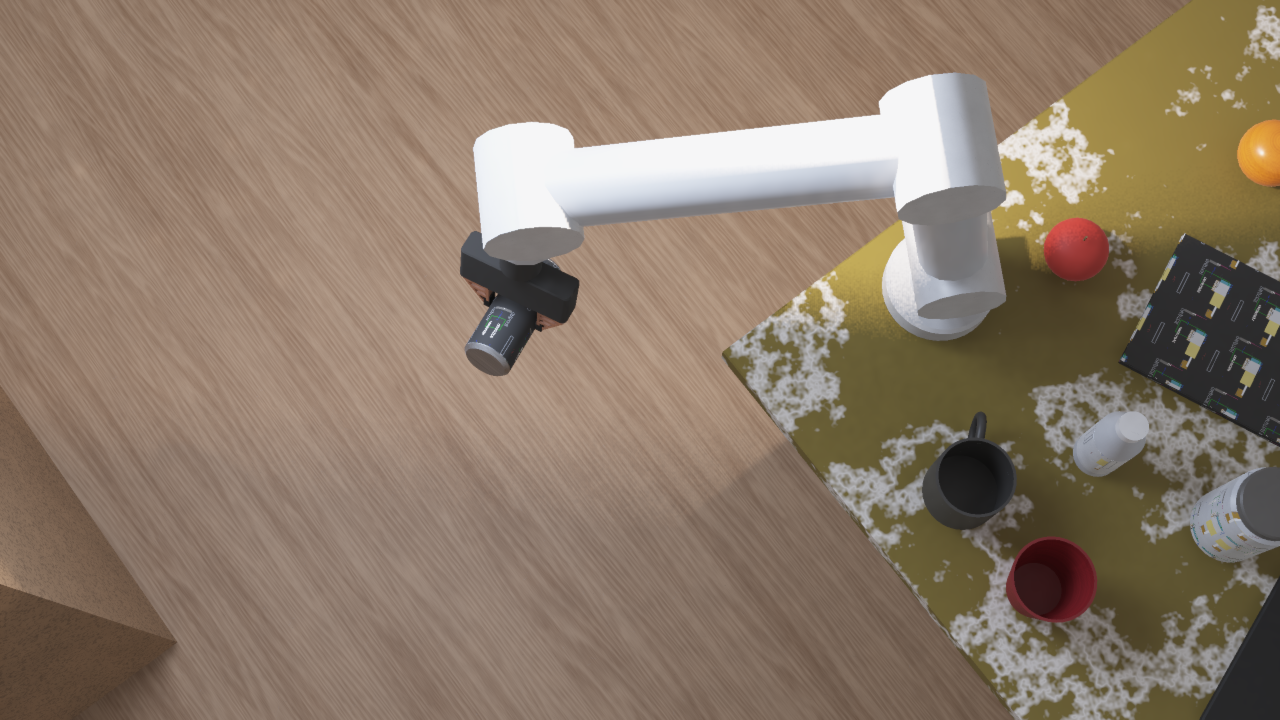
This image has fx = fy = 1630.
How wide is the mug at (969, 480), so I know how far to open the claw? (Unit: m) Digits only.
0.10
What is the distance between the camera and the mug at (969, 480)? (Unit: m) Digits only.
1.75
